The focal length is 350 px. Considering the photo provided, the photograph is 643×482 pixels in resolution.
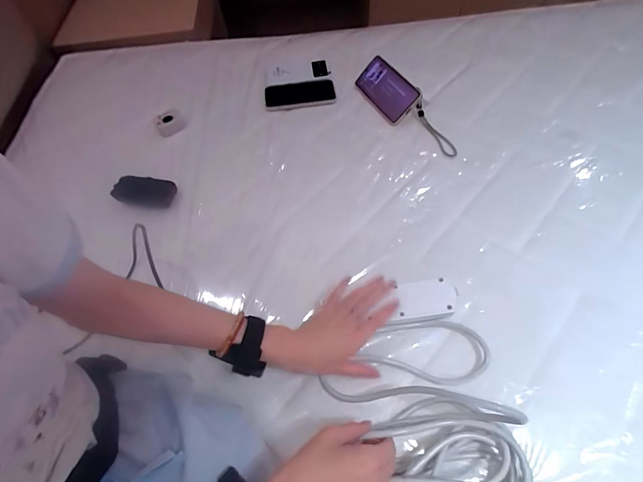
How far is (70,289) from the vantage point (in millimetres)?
331

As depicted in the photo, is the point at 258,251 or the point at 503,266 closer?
the point at 503,266

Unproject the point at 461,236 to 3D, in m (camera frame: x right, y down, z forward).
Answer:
(0.220, -0.007, 0.554)

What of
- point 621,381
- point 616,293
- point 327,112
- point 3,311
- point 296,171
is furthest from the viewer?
point 327,112

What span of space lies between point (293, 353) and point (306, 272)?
0.19 meters

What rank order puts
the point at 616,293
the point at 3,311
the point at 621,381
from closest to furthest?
the point at 3,311 < the point at 621,381 < the point at 616,293

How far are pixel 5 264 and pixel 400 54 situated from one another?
2.987 ft

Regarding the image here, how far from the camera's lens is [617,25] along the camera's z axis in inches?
33.33

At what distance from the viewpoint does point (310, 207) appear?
1.997 feet

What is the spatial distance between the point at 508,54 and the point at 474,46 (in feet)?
0.25

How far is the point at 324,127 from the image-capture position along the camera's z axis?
2.395 ft

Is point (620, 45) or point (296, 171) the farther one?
point (620, 45)

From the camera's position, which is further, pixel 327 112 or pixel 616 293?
pixel 327 112

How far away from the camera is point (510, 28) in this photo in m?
0.87

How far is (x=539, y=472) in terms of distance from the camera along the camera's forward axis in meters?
0.39

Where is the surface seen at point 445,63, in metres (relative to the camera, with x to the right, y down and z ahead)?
(0.281, -0.403, 0.797)

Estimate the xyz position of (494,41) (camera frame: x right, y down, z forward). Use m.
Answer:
(0.409, -0.470, 0.828)

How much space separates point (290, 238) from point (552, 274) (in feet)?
1.33

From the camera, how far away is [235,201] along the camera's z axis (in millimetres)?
655

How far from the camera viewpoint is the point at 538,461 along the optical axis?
39.7 centimetres

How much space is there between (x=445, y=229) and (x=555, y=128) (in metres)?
0.32

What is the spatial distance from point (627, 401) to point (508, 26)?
34.38 inches

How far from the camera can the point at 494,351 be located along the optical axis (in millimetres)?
466
